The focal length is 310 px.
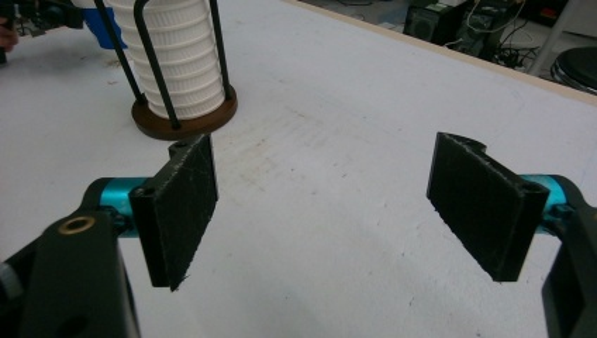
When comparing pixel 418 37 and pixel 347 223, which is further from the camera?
pixel 418 37

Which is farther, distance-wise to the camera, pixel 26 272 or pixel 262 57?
pixel 262 57

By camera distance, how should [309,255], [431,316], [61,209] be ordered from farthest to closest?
[61,209] > [309,255] > [431,316]

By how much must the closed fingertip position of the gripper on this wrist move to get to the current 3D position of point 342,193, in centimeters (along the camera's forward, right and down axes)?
(13.2, 2.7, 1.4)

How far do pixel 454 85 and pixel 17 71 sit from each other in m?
0.55

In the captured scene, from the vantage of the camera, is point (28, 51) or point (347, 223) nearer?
point (347, 223)

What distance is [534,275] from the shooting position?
19.6 cm

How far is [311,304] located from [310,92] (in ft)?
0.79

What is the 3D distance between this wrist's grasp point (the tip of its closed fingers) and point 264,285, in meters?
0.11

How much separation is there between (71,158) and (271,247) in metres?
0.21

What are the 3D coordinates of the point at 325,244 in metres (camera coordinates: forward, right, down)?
(0.212, 0.019, 0.053)

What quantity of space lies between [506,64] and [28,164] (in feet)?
6.91

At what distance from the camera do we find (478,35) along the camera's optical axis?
4.909ft

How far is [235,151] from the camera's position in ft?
0.92

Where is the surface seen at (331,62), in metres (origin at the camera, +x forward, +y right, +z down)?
(0.406, 0.044, -0.140)

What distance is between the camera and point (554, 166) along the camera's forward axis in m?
0.27

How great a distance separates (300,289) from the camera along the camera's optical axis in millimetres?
190

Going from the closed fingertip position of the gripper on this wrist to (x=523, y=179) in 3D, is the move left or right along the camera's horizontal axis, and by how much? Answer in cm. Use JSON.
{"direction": "right", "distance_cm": 4.5}

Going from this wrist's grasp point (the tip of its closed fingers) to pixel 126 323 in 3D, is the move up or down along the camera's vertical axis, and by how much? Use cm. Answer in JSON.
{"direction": "down", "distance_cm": 1.6}

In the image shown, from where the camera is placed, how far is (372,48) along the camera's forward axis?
43.9 centimetres

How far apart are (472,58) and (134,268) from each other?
46.2 cm

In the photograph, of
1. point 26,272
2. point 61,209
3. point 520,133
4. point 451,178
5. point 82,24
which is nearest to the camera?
point 26,272

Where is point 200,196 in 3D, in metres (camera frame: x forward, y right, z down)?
(0.096, -0.031, 0.009)

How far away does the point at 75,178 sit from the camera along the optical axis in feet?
0.84

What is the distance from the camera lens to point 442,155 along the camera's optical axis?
100mm

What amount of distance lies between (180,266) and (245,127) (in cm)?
23.8

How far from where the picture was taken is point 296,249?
0.21 metres
